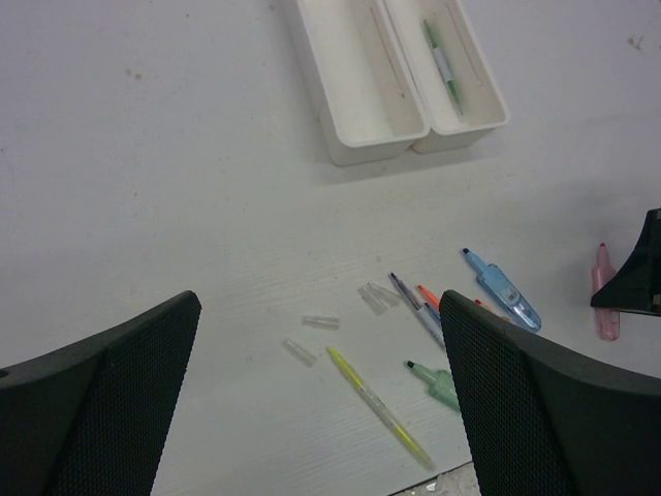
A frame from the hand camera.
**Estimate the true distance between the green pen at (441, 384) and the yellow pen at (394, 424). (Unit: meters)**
0.058 m

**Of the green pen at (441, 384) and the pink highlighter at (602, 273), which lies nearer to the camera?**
the green pen

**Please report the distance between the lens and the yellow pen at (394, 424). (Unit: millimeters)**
370 mm

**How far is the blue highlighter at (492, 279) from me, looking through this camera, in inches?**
16.7 in

